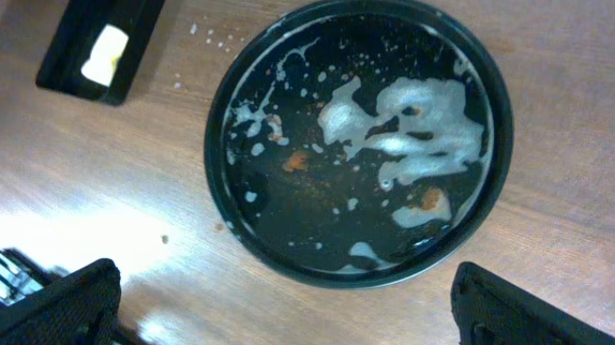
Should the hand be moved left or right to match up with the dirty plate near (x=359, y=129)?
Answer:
For the dirty plate near (x=359, y=129), it's right.
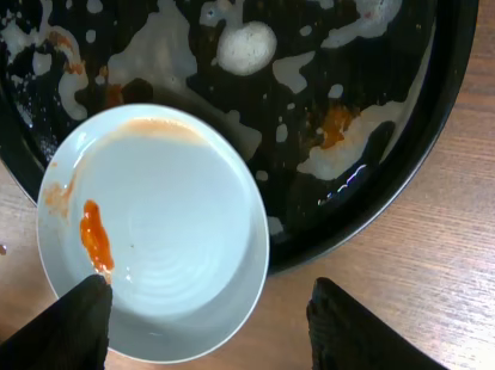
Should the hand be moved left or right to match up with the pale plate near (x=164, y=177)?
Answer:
For the pale plate near (x=164, y=177), it's left.
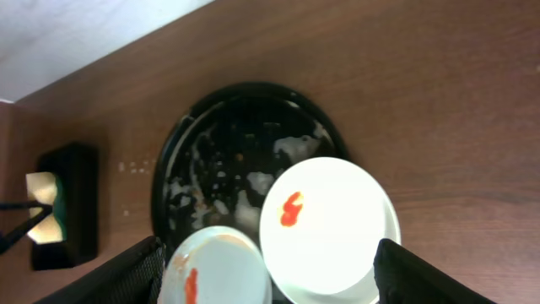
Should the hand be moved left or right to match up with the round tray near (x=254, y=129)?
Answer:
For the round tray near (x=254, y=129), it's left.
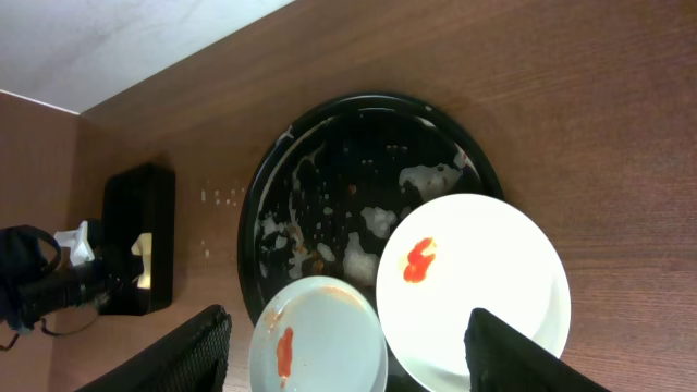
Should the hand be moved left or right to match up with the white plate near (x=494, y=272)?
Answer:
For the white plate near (x=494, y=272), it's right.
